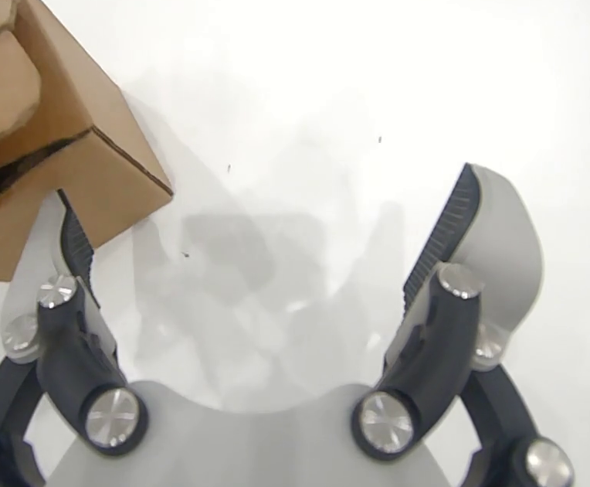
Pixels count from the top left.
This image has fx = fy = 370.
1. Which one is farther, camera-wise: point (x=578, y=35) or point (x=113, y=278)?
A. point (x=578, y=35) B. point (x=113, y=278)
A.
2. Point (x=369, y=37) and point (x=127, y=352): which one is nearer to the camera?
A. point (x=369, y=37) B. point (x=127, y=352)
B.
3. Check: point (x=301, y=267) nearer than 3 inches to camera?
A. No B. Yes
A.
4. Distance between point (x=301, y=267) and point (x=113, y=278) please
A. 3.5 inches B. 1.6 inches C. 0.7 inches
A.
